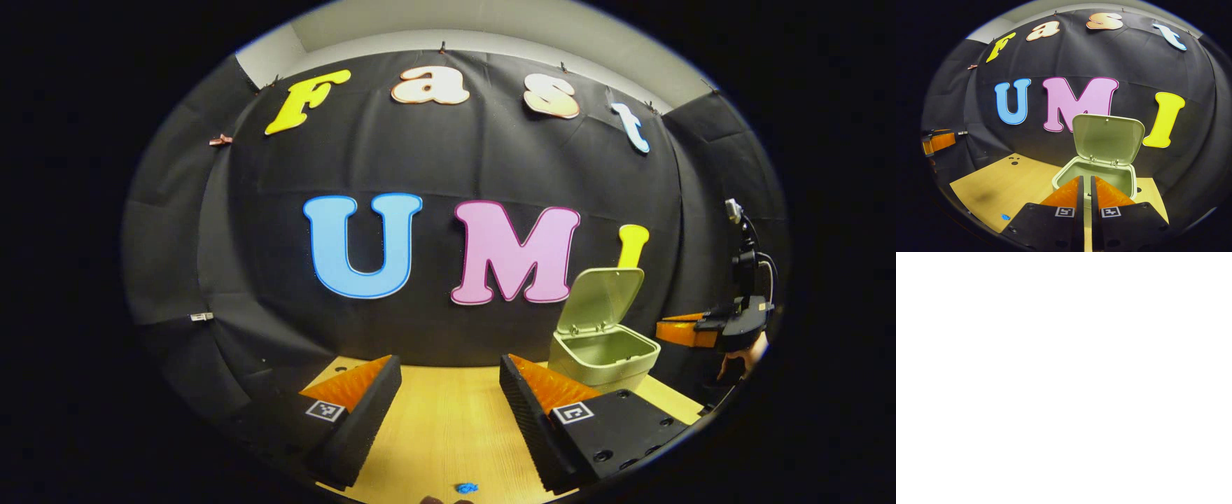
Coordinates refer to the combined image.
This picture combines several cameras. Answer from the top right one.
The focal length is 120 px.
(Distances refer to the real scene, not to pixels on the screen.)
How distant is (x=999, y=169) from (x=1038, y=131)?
1.393 feet

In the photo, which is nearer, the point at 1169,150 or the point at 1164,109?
the point at 1164,109

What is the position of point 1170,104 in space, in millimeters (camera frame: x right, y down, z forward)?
(425, -110, 295)

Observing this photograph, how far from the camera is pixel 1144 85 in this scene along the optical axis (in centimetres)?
33.3

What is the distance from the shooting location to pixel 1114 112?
1.388 ft

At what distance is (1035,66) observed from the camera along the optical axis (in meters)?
0.510

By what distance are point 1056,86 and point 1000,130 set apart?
0.575 metres

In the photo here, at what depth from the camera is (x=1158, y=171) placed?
1.366 feet

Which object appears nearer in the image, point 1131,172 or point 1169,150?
point 1131,172

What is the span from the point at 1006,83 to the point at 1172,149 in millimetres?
1016

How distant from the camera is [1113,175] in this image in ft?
1.083

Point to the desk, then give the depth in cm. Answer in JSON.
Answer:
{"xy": [1002, 186], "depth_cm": 45.9}

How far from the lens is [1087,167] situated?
0.363m

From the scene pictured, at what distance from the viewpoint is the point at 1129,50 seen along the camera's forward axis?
31.7 cm

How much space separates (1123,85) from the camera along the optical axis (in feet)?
1.232

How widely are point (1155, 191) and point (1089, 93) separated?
0.669m

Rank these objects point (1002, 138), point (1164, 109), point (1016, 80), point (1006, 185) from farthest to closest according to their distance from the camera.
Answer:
1. point (1002, 138)
2. point (1016, 80)
3. point (1006, 185)
4. point (1164, 109)

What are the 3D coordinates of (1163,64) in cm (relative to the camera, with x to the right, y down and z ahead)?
(40.3, -31.9, 26.1)
